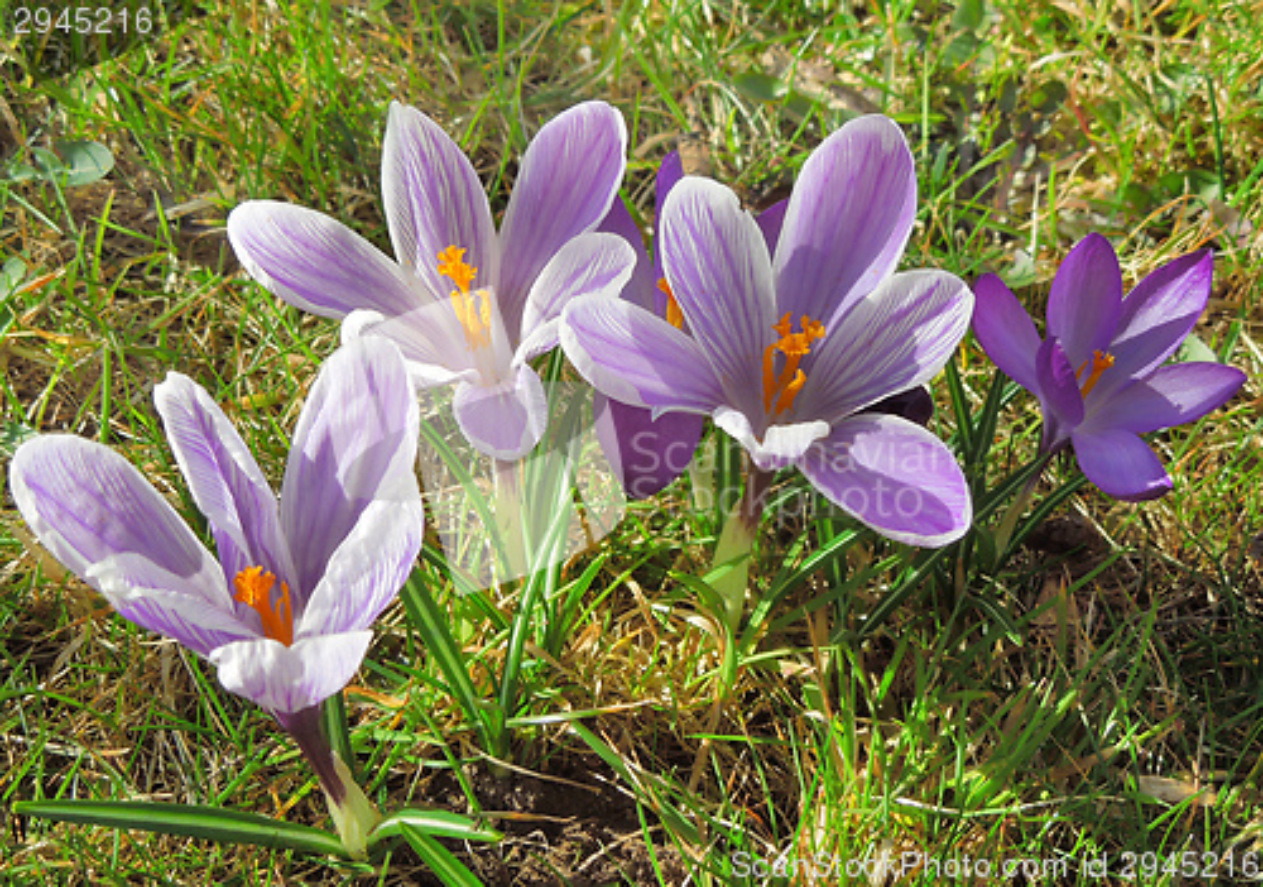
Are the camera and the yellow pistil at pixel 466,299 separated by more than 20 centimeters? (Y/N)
Y.
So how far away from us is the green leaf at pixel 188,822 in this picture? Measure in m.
From where the picture was taken, the green leaf at pixel 188,822 is about 0.244 meters away.
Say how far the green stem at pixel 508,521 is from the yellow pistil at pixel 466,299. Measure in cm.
The 3D distance between the green stem at pixel 508,521 and the yellow pistil at pixel 466,299 comes to 5.3 centimeters.
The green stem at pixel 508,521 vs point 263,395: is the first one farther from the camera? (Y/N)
N.
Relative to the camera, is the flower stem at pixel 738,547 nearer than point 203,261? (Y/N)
Y.
